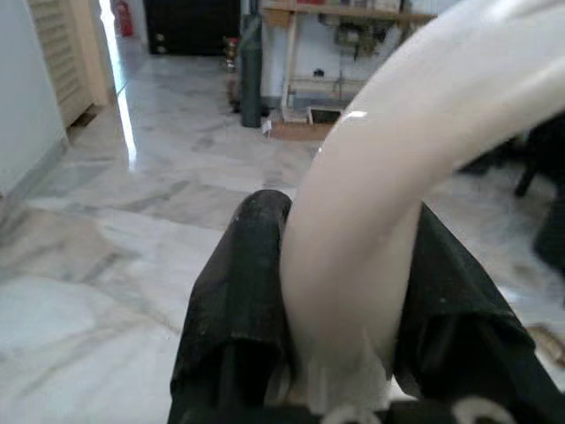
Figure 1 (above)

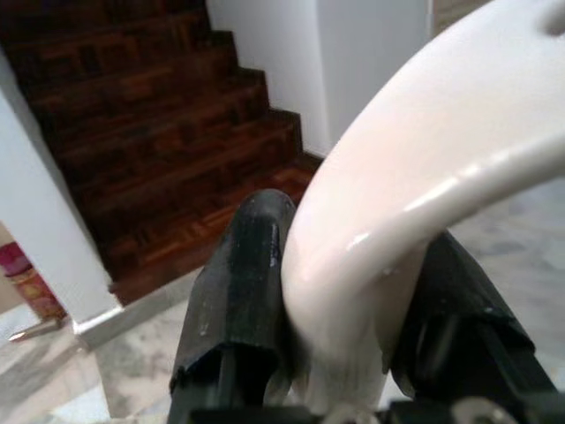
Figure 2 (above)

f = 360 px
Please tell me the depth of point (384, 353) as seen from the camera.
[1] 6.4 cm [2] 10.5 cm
[1] 6.4 cm
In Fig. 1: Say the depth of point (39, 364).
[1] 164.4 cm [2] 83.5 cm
[2] 83.5 cm
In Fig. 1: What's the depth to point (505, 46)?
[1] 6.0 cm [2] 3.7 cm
[1] 6.0 cm
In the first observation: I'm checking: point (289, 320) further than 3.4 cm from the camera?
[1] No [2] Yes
[2] Yes
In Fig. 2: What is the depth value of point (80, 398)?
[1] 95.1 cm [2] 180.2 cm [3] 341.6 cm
[1] 95.1 cm
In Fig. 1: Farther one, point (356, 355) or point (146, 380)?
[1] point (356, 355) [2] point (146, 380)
[2] point (146, 380)
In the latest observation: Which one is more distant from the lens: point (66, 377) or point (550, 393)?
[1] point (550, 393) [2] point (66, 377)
[2] point (66, 377)
